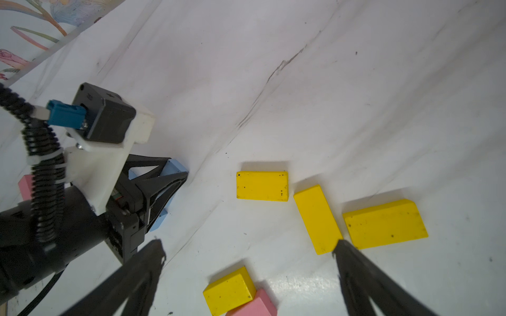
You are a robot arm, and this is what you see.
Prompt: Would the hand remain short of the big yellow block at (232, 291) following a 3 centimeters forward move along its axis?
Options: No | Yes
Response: Yes

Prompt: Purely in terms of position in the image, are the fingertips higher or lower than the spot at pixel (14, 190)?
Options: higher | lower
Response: lower

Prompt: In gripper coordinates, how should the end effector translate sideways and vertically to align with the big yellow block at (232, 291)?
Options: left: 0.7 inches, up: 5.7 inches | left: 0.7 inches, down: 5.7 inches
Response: left: 0.7 inches, down: 5.7 inches

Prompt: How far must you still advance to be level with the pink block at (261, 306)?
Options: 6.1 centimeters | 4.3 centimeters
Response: 4.3 centimeters

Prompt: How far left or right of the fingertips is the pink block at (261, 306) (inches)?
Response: right: 0.6 inches

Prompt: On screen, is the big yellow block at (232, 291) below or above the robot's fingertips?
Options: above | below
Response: below

